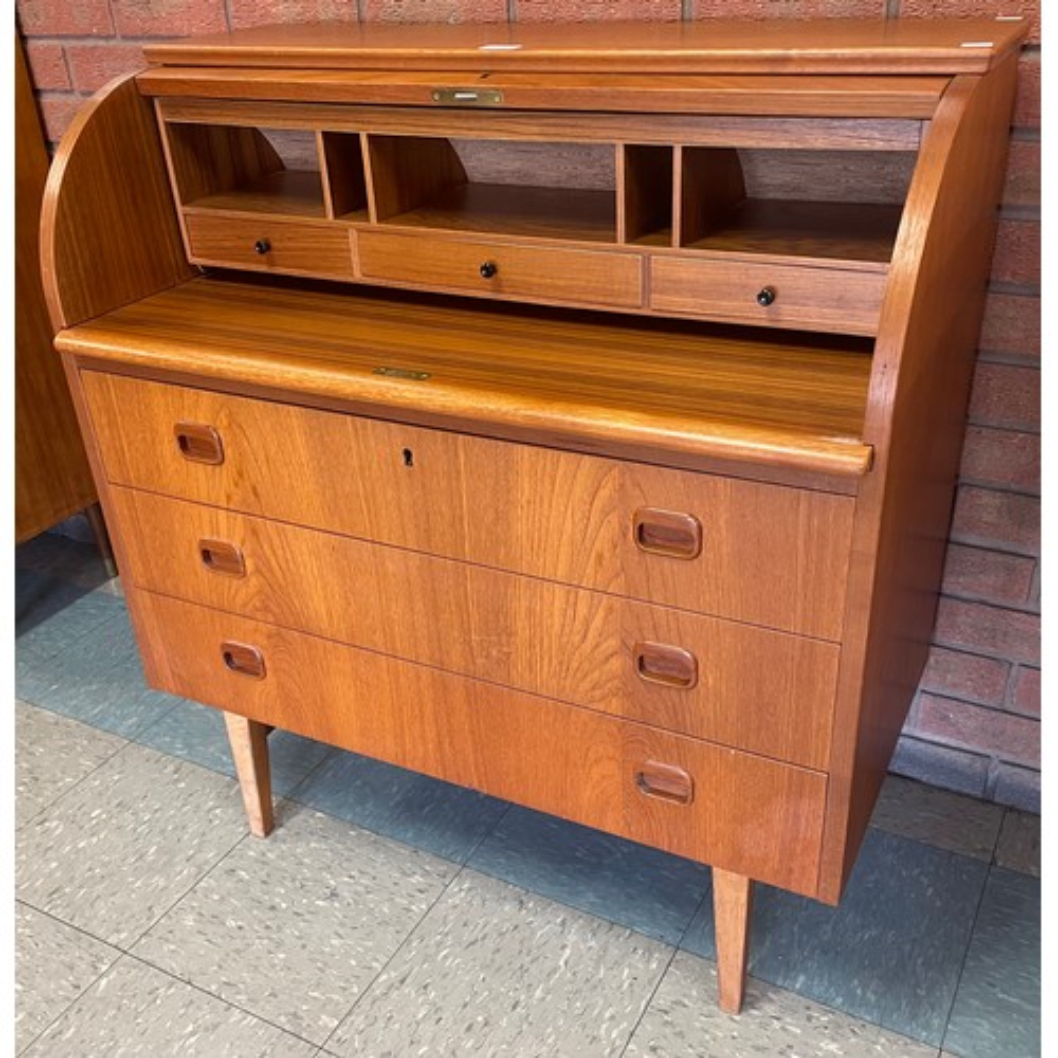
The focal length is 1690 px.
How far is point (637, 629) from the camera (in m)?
1.720
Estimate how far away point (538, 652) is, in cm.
179.4
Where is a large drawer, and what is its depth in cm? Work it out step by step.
Location: (489, 500)
Edges: (96, 424), (845, 570)
Size in pixels = √((845 - 96)² + (570 - 424)²) = 763 px
Actual size ≈ 77.6 cm
Distance from the camera = focal length · actual size / size in pixels = 1690 · 77.6 / 763 = 171.9 cm
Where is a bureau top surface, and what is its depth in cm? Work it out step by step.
Location: (608, 49)
Edges: (144, 49), (1020, 37)
Size in pixels = √((1020 - 144)² + (49 - 37)²) = 876 px
Actual size ≈ 87.1 cm
Distance from the camera = focal length · actual size / size in pixels = 1690 · 87.1 / 876 = 168.0 cm
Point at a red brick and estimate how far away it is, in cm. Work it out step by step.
Location: (980, 728)
Edges: (919, 712), (1037, 745)
Size in pixels = √((1037 - 919)² + (745 - 712)²) = 123 px
Actual size ≈ 15.8 cm
Distance from the camera = focal length · actual size / size in pixels = 1690 · 15.8 / 123 = 217.1 cm
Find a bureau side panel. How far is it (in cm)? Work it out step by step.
Location: (917, 443)
Edges: (834, 900), (1012, 56)
Size in pixels = √((1012 - 834)² + (900 - 56)²) = 863 px
Actual size ≈ 84.0 cm
Distance from the camera = focal length · actual size / size in pixels = 1690 · 84.0 / 863 = 164.5 cm
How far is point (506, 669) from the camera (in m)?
1.831
